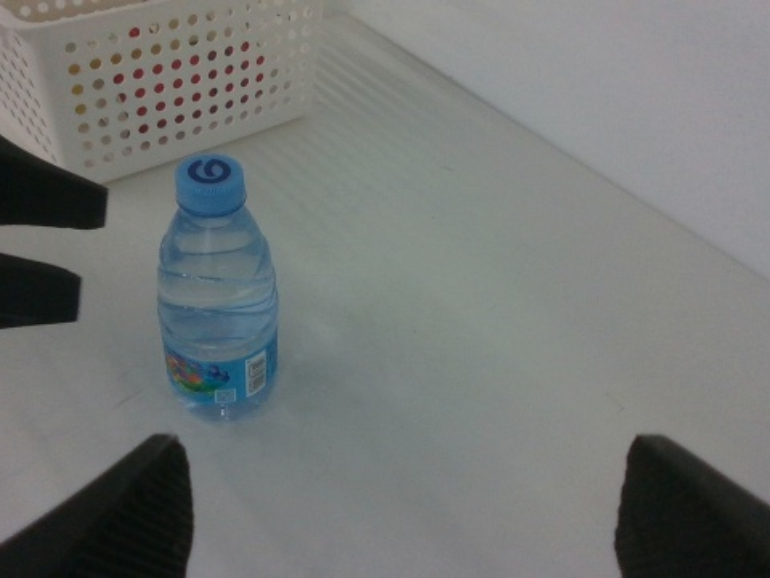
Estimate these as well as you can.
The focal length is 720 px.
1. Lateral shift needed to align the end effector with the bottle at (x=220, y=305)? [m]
left: 0.084
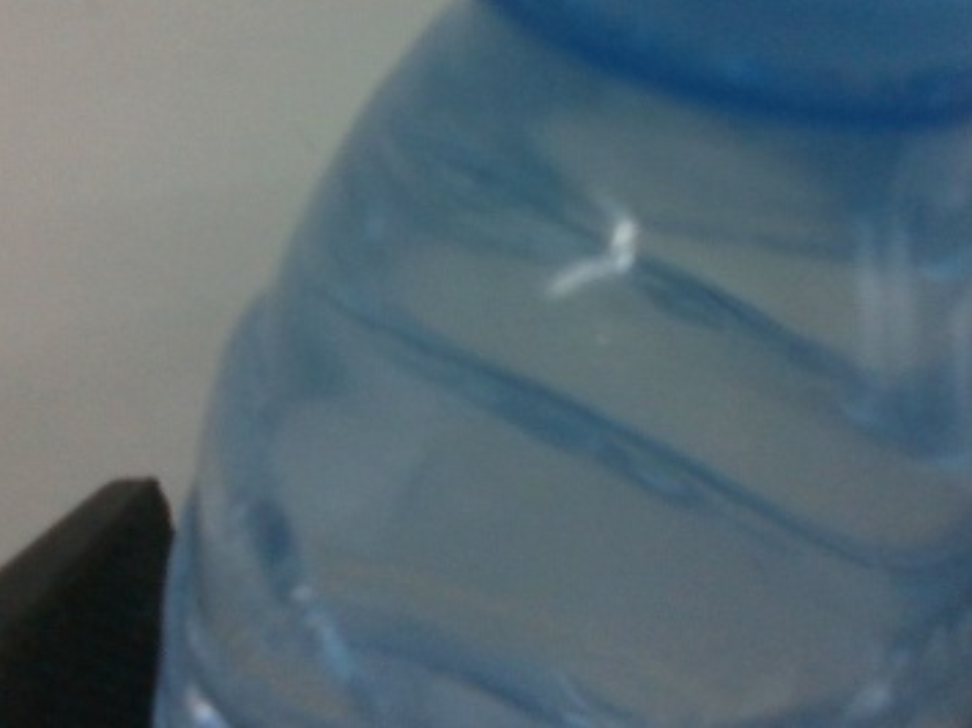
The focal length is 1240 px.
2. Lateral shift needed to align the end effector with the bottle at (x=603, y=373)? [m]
right: 0.012
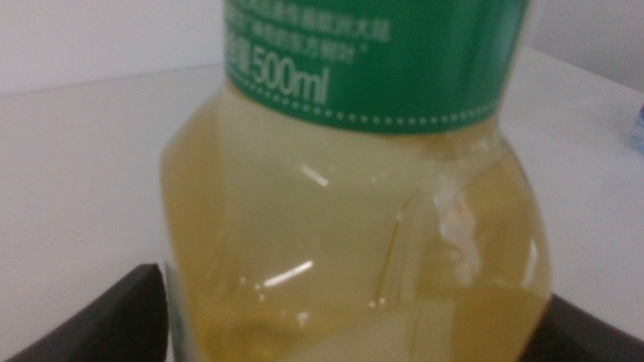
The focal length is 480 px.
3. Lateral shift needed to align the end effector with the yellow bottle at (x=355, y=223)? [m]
right: 0.030
